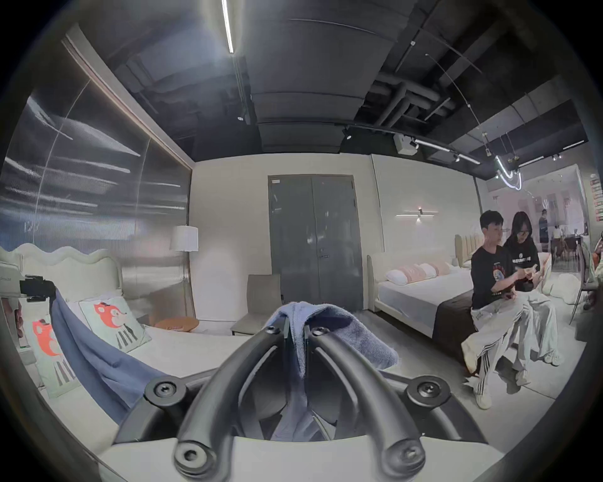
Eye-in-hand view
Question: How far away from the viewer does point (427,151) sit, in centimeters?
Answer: ~301.2 cm.

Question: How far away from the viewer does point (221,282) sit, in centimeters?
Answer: ~255.3 cm.

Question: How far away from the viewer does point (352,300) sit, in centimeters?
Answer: ~276.2 cm.

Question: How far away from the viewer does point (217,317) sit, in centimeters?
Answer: ~249.8 cm.

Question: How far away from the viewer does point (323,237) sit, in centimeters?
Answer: ~277.2 cm.

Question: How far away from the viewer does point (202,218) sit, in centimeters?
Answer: ~259.7 cm.

